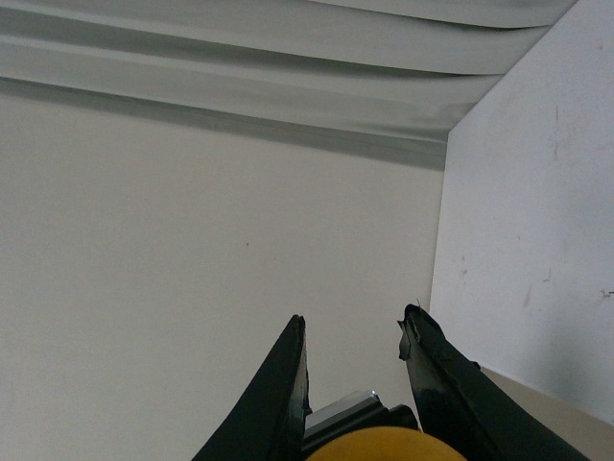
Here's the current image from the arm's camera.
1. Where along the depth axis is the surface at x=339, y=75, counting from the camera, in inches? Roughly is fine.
around 25 in
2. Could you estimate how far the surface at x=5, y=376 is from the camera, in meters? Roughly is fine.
around 0.81 m
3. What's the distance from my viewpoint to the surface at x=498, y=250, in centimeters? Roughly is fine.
around 59 cm
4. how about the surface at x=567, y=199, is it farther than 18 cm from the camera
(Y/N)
Y
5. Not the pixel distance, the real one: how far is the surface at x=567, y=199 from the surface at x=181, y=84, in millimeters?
around 649 mm
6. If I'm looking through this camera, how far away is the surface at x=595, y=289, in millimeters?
around 383 mm
